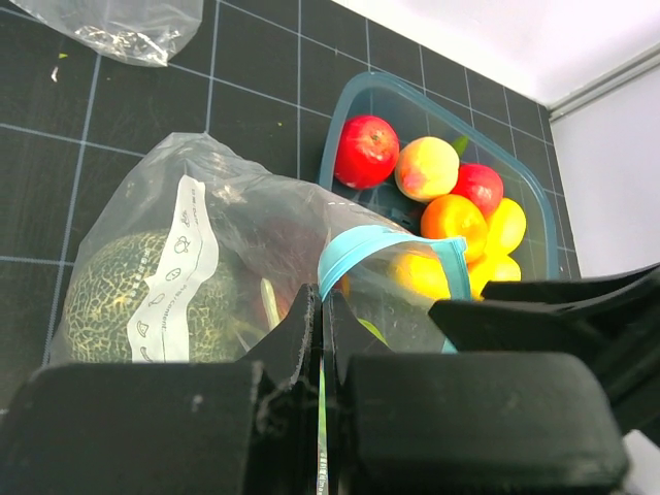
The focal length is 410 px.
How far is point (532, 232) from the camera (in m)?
0.562
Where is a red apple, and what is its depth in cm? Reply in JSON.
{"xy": [367, 152], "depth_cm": 42.6}
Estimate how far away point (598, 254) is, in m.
0.747
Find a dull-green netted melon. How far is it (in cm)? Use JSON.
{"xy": [99, 306], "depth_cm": 24.4}
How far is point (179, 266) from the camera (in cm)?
25.1
